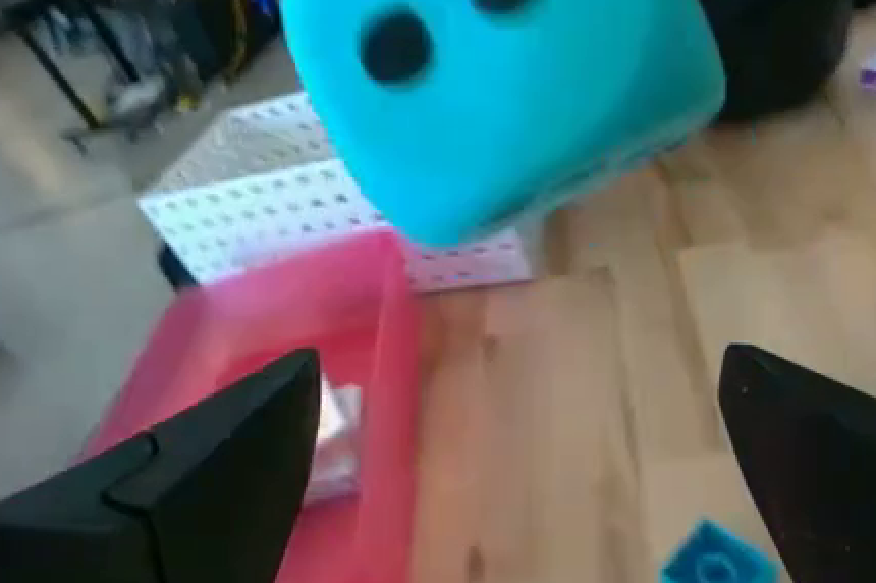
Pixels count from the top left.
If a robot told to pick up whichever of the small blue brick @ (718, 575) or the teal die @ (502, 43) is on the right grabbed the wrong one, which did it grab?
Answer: the teal die
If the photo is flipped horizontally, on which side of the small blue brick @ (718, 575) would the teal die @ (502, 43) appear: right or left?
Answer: right
